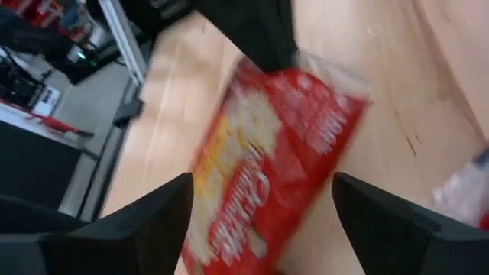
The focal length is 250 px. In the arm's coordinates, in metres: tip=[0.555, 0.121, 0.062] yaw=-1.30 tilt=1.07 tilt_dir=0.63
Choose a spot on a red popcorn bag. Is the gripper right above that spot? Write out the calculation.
Red popcorn bag: at (284, 123)
Where the gripper would land: (273, 186)
Error right in the picture ≈ 0.012 m
Error up in the picture ≈ 0.025 m
Picture right, in the arm's axes = (cos(yaw), sin(yaw)) = (cos(-1.30), sin(-1.30)) = (0.267, -0.964)
Picture up, in the arm's axes = (-sin(yaw), cos(yaw)) = (0.964, 0.267)
Move = error right · picture right + error up · picture up = 0.012 · (0.267, -0.964) + 0.025 · (0.964, 0.267) = (0.027, -0.005) m
New position = tip + move = (0.555, 0.121) + (0.027, -0.005) = (0.582, 0.116) m
Length of the move = √(0.027² + (-0.005)²) = 0.027 m
Lined up (within 0.02 m)? 0.027 ≥ 0.02, so no
